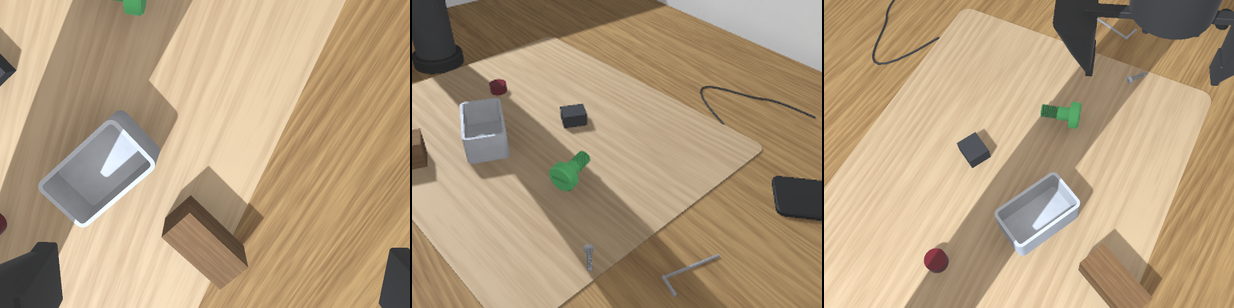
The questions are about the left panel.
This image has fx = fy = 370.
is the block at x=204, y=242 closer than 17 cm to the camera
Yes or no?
No
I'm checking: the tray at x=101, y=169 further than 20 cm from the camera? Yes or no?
Yes
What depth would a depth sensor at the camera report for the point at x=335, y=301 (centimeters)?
42.4 cm
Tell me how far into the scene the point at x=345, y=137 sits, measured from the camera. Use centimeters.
36.5 cm
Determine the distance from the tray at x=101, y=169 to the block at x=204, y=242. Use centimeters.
12.3 cm
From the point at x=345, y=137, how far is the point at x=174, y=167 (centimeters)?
17.0 cm
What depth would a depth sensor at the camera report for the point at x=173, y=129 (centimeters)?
35.8 cm
